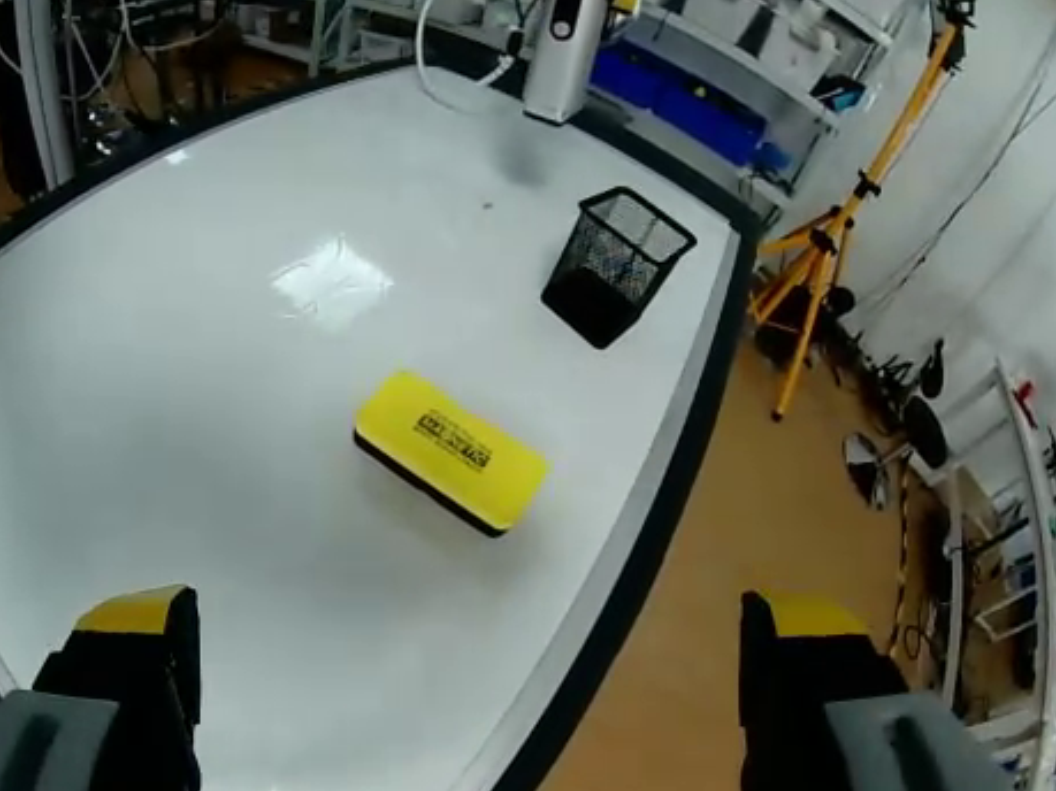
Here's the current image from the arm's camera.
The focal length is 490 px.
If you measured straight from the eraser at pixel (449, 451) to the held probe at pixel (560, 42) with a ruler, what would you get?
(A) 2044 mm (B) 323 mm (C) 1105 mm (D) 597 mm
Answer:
B
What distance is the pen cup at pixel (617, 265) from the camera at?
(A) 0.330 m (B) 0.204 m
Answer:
A
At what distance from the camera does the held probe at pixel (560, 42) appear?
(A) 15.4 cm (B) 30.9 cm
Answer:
B
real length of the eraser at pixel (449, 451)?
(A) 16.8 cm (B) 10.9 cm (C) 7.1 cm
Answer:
B
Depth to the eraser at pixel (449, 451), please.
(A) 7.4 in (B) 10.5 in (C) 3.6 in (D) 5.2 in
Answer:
B
